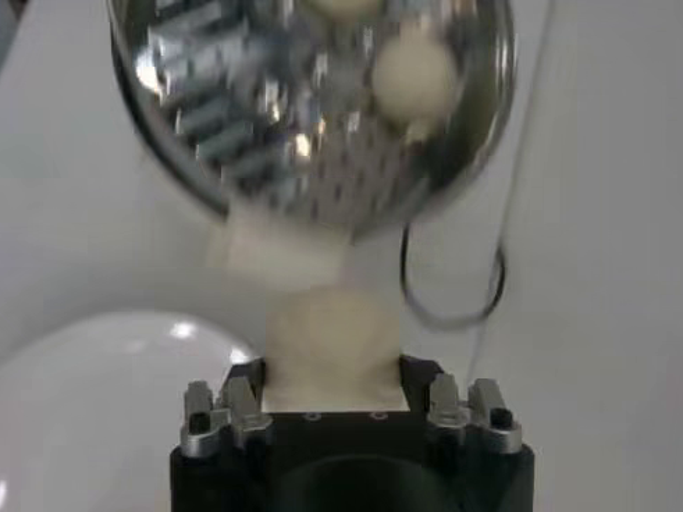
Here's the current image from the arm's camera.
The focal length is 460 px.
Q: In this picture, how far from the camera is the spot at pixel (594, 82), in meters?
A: 0.618 meters.
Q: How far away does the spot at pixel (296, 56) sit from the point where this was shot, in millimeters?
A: 370 millimeters.
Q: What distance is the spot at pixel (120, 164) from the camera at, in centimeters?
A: 44.6 centimeters.
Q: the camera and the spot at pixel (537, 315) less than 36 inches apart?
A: Yes.
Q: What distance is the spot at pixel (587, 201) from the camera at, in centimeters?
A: 61.9 centimeters.
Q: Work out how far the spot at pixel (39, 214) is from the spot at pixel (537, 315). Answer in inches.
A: 23.0 inches.
